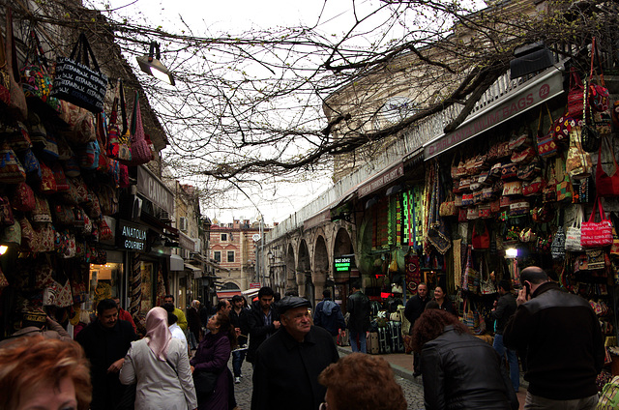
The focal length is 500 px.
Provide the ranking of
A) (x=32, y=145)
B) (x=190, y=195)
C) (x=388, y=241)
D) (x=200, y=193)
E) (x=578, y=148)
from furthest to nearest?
(x=190, y=195) > (x=388, y=241) > (x=200, y=193) > (x=578, y=148) > (x=32, y=145)

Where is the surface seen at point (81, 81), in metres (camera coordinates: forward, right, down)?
(4.30, -1.95, -1.06)

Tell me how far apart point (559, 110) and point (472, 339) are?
181 inches

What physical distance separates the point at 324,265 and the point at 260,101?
15.8m

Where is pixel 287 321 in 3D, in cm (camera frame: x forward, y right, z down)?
(321, -14, 74)

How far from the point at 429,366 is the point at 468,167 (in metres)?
5.60

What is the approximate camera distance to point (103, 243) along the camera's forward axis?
7.95 metres

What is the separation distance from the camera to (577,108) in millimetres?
5504

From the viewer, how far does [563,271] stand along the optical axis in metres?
6.21

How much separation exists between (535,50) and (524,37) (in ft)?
1.06

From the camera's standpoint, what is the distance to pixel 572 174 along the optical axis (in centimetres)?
557

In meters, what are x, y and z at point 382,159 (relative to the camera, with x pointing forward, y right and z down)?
(11.58, 1.68, -1.06)

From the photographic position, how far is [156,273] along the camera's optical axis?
12.6 metres

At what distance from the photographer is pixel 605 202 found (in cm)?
550

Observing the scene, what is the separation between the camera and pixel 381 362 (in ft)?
6.89

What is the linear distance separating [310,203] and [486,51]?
48.1 ft

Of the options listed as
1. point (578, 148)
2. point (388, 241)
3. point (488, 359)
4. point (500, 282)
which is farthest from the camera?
point (388, 241)

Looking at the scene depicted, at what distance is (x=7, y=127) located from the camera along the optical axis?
357 centimetres

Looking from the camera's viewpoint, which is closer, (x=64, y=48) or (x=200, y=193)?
(x=64, y=48)

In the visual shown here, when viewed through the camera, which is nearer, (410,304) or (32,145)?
(32,145)

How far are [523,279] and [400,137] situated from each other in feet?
21.3

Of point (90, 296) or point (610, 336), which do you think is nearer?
point (610, 336)

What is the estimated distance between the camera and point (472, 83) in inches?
299
